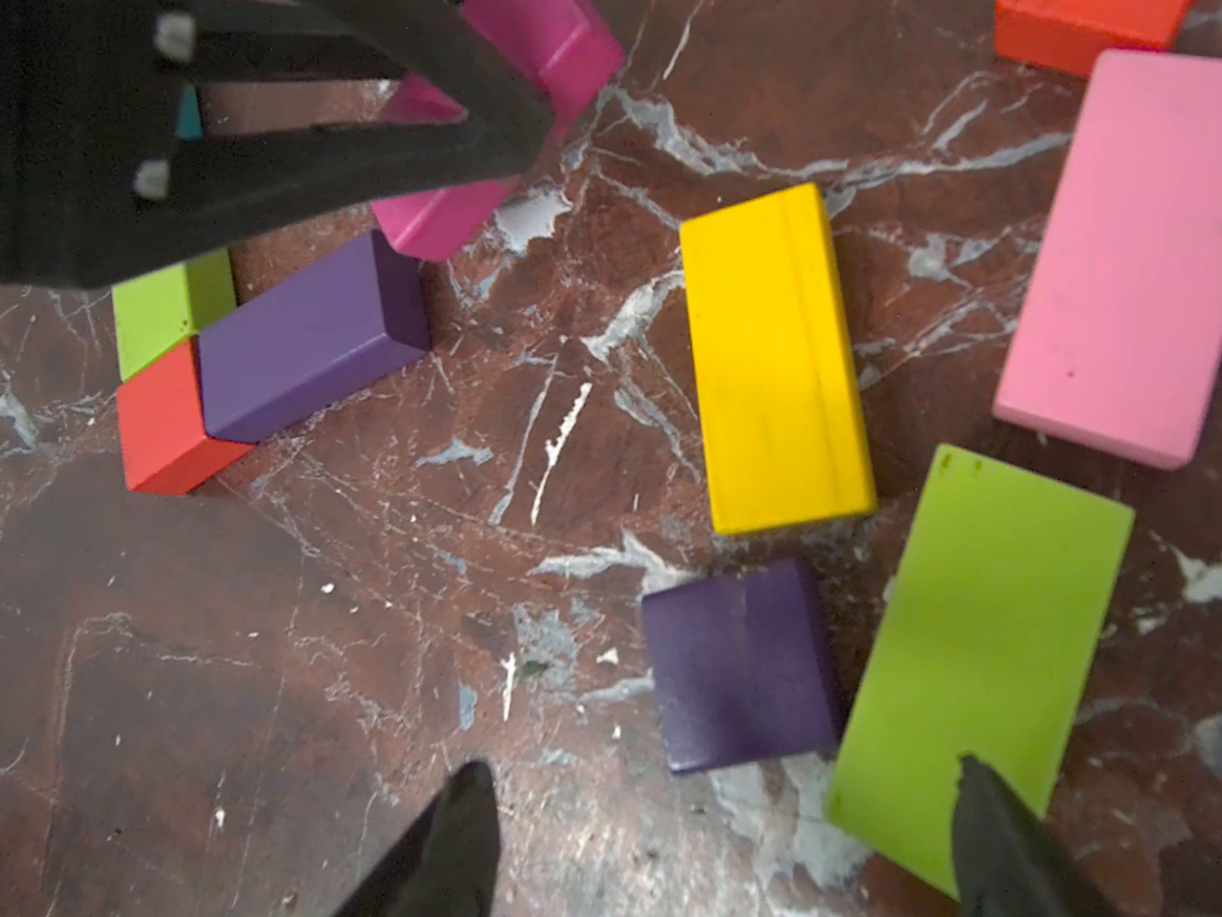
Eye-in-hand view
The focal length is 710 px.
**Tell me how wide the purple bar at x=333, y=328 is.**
1.2 in

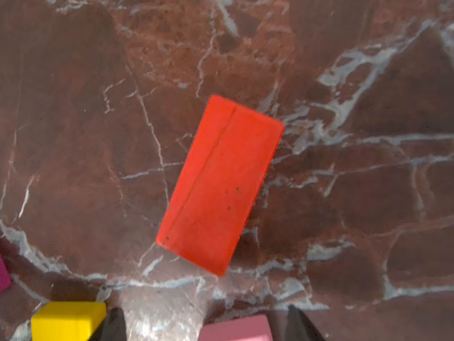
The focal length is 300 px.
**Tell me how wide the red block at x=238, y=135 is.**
1.2 in

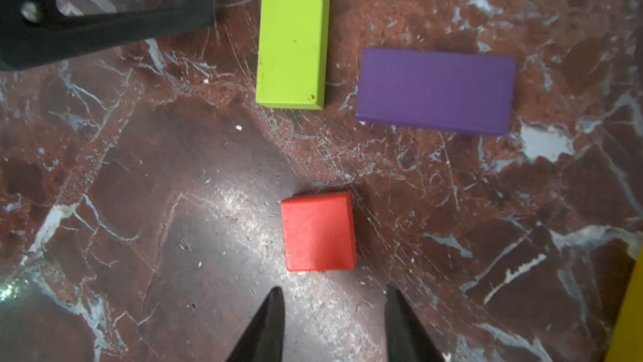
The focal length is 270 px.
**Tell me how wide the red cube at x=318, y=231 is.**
1.2 in

